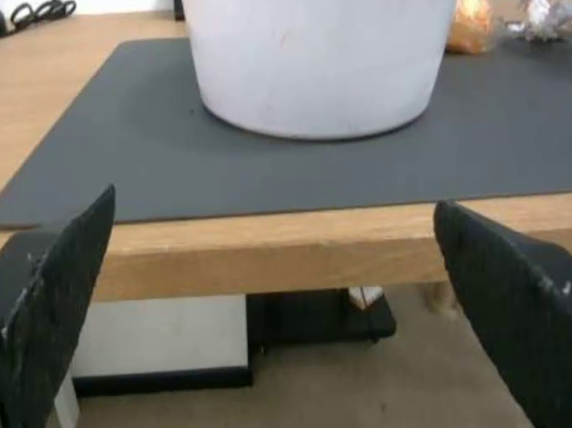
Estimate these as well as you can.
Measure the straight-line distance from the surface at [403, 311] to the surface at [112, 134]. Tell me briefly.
~124.5 cm
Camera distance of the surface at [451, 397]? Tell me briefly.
Close to 117.2 cm.
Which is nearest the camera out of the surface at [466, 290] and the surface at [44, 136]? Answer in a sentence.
The surface at [466, 290] is the nearer one.
